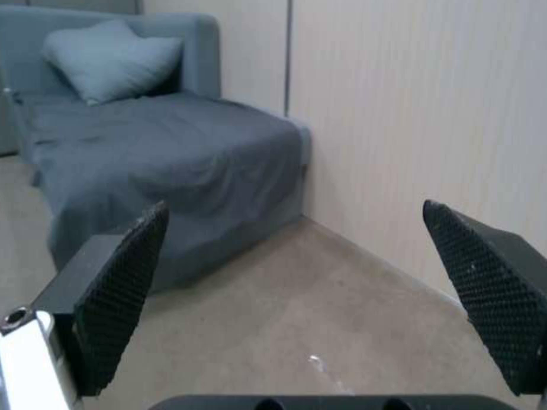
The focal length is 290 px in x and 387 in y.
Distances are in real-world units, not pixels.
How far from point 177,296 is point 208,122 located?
1.427ft

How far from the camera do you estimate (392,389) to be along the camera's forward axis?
0.625m

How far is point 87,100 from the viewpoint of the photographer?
44.54 inches

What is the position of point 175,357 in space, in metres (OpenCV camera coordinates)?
(-0.228, 0.266, 0.669)

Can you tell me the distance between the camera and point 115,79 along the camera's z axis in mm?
1193

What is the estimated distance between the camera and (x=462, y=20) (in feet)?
2.139

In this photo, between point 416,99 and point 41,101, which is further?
point 41,101

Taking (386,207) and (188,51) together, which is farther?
(188,51)

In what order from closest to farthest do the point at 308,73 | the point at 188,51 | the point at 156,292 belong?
the point at 156,292 → the point at 308,73 → the point at 188,51

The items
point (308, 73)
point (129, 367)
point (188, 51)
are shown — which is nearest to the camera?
point (129, 367)

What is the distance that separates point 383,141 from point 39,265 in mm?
1084

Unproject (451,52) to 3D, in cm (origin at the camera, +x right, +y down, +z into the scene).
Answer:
(41.8, -26.9, 68.2)

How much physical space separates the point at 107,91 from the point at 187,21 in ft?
1.360

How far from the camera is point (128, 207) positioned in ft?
2.076

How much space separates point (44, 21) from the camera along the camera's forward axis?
1.421m

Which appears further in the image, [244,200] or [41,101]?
[41,101]

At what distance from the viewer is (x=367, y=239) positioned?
0.998 meters

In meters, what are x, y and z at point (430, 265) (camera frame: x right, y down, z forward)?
(0.461, 0.134, 0.854)

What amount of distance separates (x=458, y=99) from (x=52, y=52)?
1673 mm

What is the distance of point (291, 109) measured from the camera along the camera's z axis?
3.652 ft

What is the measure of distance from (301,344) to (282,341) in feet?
0.152

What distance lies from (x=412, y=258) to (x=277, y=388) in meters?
0.532

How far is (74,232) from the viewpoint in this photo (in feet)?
1.889
